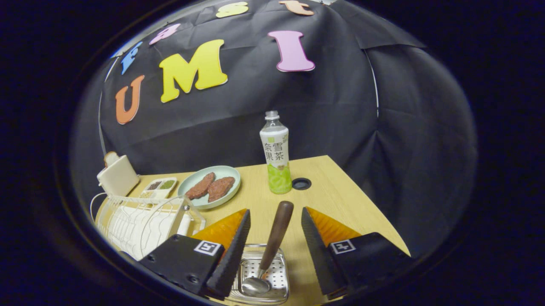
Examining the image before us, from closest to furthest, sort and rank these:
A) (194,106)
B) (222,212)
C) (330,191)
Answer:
(222,212)
(330,191)
(194,106)

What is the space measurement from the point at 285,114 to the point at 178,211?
51.1 centimetres

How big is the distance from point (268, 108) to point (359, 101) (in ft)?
1.43

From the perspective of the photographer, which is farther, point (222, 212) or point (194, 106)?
point (194, 106)

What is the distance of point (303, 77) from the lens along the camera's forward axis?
0.47 m

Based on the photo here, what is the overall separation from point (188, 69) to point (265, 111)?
0.44 meters

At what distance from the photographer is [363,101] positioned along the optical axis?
0.52 meters

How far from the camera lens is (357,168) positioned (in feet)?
2.22

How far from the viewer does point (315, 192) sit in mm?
327

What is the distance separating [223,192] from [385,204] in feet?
2.65

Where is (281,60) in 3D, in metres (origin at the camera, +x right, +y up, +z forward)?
(0.020, 0.445, 0.422)

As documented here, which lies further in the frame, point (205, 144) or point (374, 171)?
point (374, 171)

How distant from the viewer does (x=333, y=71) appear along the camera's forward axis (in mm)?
458

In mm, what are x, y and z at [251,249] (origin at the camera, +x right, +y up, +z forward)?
(-43, -185, 180)

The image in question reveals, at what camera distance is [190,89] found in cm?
42.9

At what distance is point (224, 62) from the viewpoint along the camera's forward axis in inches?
15.75

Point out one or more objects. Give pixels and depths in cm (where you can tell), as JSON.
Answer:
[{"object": "spoon", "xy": [274, 238], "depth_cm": 11.6}, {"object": "small perforated steel basket", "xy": [279, 278]}, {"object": "clear bottle", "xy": [276, 157]}, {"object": "small seasoning tray", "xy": [159, 185]}, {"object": "pale green plate", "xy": [222, 170], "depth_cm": 44.8}, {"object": "table", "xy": [340, 204], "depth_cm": 27.2}]

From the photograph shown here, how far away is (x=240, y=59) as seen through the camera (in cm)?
40.6
